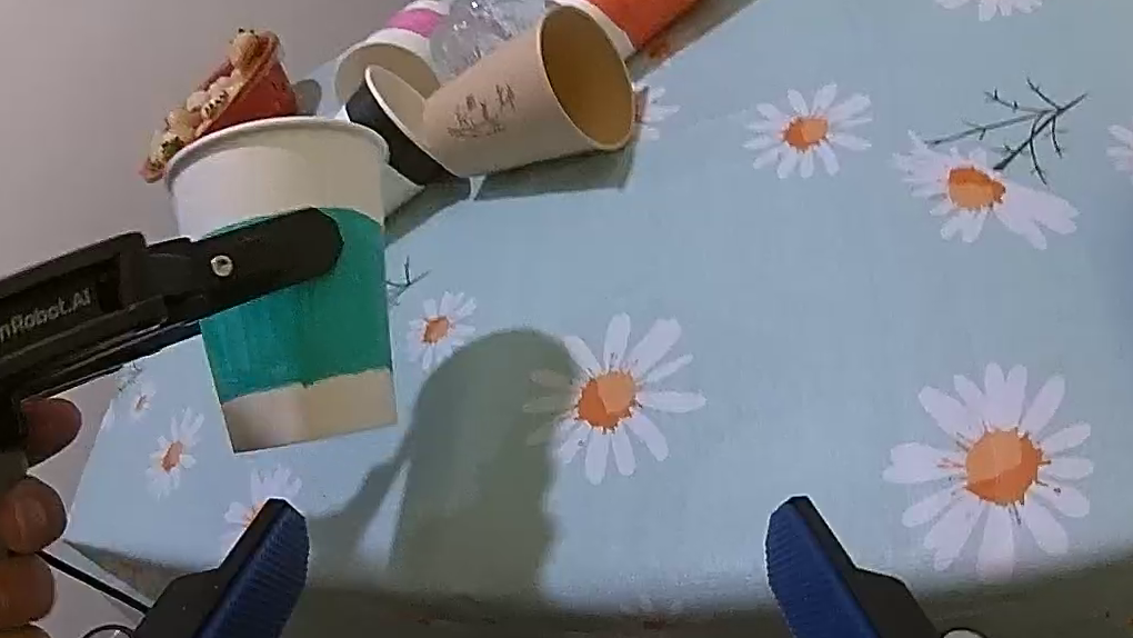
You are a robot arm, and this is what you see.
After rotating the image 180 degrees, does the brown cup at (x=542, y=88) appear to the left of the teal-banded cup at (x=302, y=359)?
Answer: yes
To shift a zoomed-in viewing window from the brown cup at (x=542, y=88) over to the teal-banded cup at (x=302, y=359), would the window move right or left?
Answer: left
